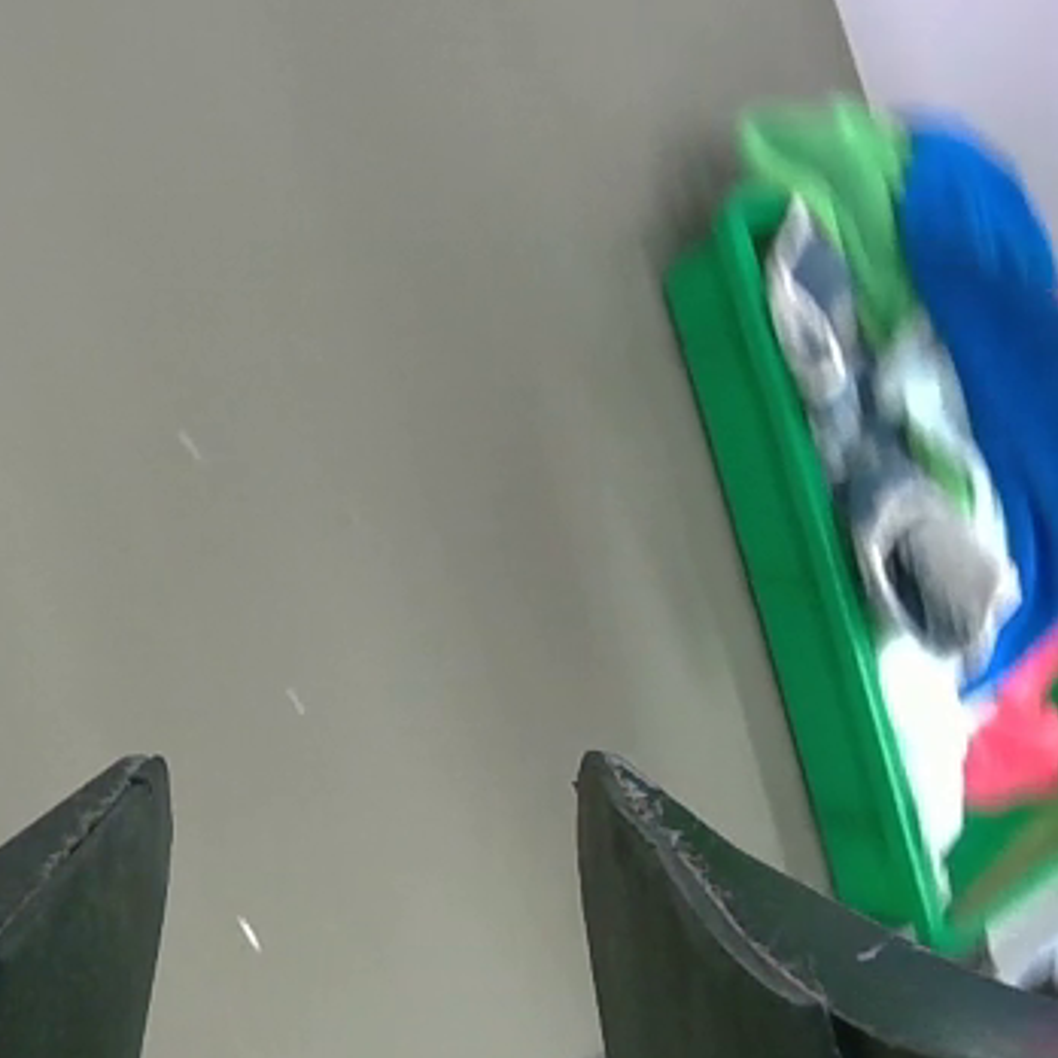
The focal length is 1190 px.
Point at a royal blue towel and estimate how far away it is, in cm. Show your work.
Position in the image: (977, 250)
Opposite edges: (969, 130), (1042, 639)
Size in the image = sqrt((1042 - 969)^2 + (639 - 130)^2) = 514 px
True size: about 25.9 cm
Depth = focal length * true size / size in the image = 1190 * 25.9 / 514 = 60.0 cm
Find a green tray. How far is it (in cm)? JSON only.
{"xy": [883, 871], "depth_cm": 57.6}
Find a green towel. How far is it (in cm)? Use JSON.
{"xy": [837, 156], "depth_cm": 56.6}
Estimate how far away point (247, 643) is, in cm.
45.8
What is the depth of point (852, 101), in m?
0.720
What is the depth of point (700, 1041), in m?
0.092
